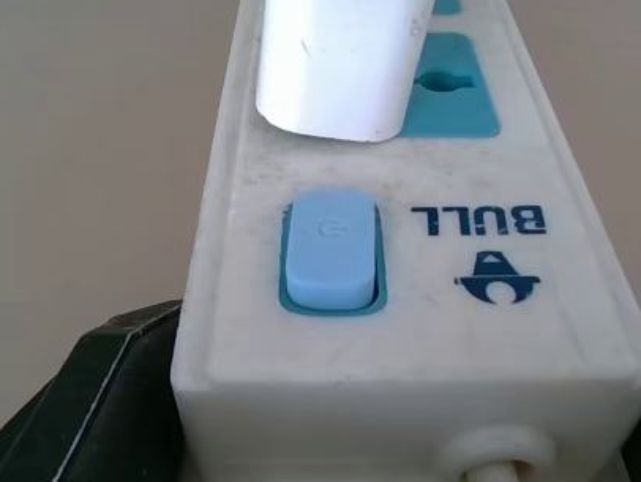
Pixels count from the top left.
**Question:** At which pixel can you see a switch, and how far away, in inches? Don't guess: give not visible if it isn't shown.
**Answer:** (330,252), 3.0in

**Question:** what is distance between pixel (577,406) and pixel (245,37)
**Answer:** 3.5in.

**Question:** Kindly provide the distance between pixel (261,465) and pixel (509,163).
**Answer:** 2.2in.

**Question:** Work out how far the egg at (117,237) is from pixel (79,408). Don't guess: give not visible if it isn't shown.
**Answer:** not visible

